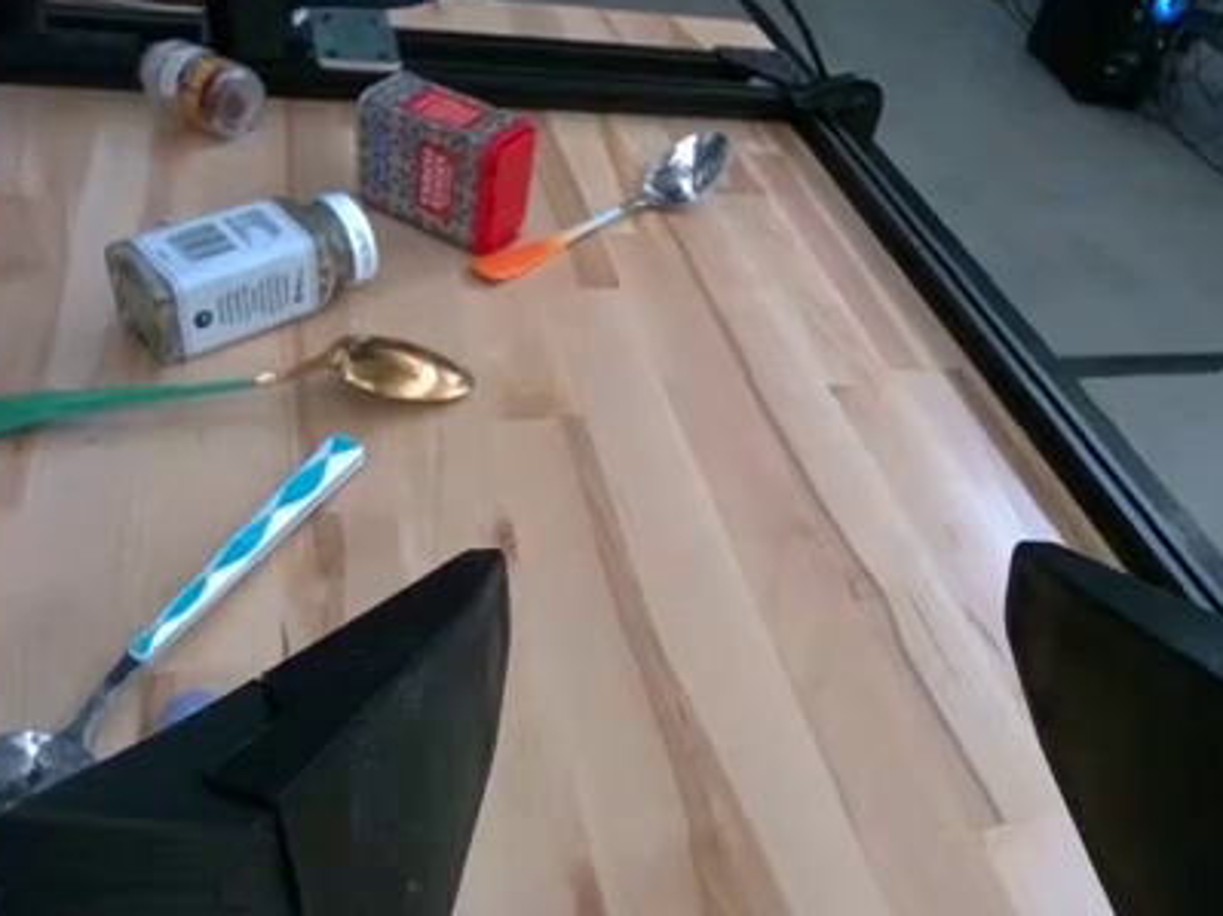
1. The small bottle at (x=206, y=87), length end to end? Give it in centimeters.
Around 7 centimeters long.
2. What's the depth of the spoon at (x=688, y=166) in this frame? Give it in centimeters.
About 60 centimeters from the camera.
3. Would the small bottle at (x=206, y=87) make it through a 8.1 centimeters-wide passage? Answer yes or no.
yes
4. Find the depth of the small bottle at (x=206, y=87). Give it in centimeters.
It's about 55 centimeters away.
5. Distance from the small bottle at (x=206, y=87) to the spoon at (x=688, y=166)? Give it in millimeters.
Roughly 273 millimeters in a straight line.
